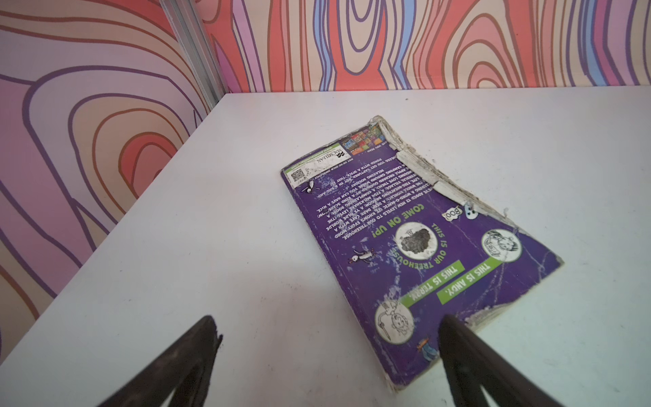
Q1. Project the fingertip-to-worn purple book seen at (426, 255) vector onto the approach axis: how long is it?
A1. around 2.6 inches

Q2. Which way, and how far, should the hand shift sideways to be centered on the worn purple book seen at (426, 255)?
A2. 2.8 inches to the right

